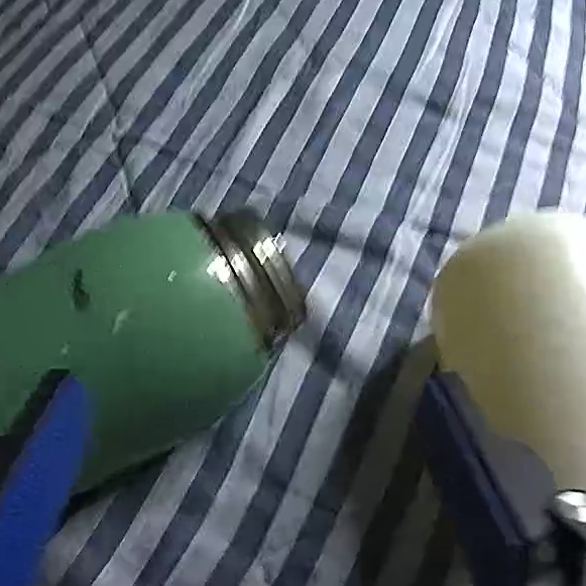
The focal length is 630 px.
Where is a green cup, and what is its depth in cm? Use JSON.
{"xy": [165, 313], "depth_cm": 17.0}
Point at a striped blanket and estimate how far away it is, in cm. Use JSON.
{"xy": [384, 53], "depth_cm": 30.9}
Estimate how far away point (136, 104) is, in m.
0.307
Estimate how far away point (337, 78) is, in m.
0.302
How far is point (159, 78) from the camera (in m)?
0.316
